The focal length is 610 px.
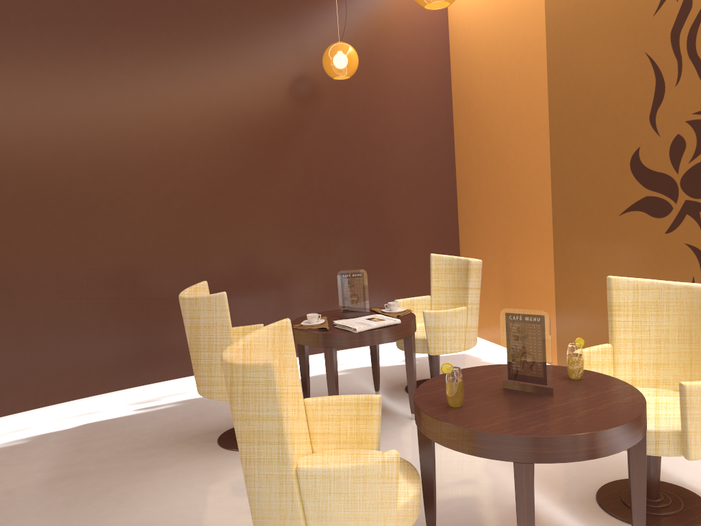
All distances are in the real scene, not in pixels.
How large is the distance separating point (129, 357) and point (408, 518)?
349 centimetres

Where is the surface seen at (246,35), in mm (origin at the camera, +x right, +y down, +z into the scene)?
(-897, -1950, 5217)

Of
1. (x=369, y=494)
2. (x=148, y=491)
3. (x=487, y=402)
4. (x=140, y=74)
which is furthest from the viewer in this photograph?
(x=140, y=74)

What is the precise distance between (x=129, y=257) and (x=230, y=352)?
10.1 ft

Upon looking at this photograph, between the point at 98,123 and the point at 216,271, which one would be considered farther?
the point at 216,271

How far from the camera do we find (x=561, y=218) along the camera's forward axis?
4502mm

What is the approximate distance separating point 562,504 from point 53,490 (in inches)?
106

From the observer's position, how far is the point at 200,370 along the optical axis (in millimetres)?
3682

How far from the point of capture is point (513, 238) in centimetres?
513

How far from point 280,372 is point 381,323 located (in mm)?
2020

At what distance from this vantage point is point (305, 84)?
545 centimetres

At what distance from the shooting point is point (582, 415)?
2.13m

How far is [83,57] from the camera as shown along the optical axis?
4.64m

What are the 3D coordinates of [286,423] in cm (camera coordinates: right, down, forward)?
(-20, 49, 186)

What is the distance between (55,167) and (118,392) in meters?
1.86

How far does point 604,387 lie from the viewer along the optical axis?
241 cm

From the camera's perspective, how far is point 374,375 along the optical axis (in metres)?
4.60

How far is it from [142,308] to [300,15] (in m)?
2.89

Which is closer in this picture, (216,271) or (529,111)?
(529,111)

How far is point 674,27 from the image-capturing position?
11.1 feet

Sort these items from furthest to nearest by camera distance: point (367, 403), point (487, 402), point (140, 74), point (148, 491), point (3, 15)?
point (140, 74)
point (3, 15)
point (148, 491)
point (367, 403)
point (487, 402)

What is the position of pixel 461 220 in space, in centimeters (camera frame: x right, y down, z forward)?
(110, -42, 598)

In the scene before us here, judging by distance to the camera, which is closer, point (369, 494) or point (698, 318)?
point (369, 494)
